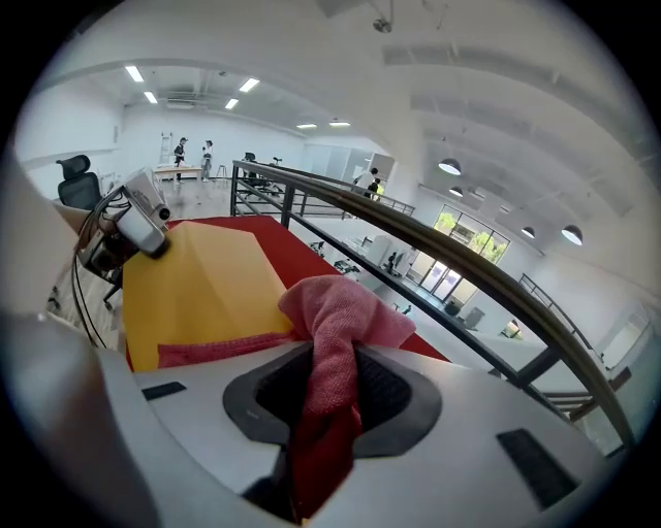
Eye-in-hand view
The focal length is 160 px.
Q1. How far is the spot at pixel 286,282 from where the picture was taken?
A1. The spot at pixel 286,282 appears at a camera distance of 30.8 centimetres.

